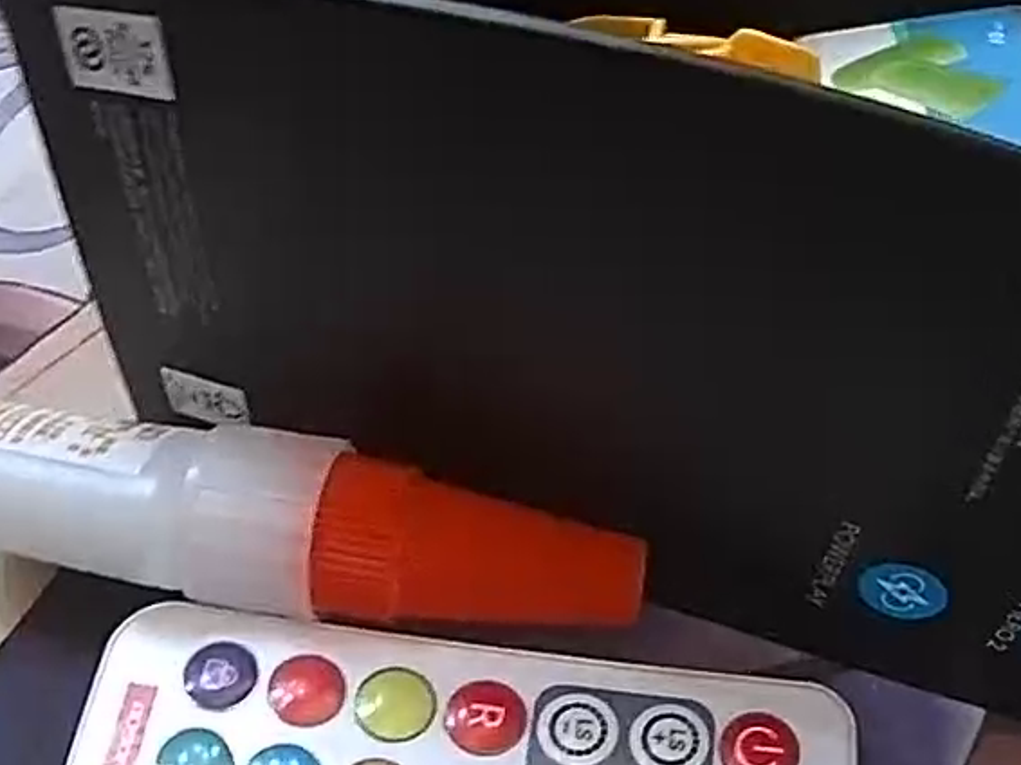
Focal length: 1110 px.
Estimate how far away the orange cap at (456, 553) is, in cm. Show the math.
Actual span ≈ 3.5 cm
Opposite edges: (312, 528), (641, 586)
Apparent span = √((641 - 312)² + (586 - 528)²) = 334 px
Distance from the camera = focal length · actual span / apparent span = 1110 · 3.5 / 334 = 11.6 cm
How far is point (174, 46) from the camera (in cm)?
9.3
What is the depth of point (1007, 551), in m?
0.101
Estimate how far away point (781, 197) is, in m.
0.082
